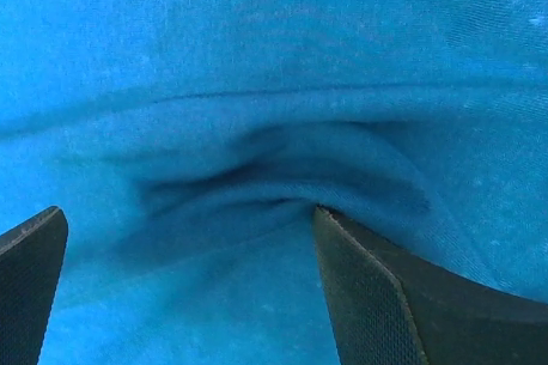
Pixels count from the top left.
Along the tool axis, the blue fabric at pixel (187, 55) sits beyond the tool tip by 4.3 cm.
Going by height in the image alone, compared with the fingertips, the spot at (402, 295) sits lower.
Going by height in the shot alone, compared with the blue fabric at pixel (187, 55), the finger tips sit lower.
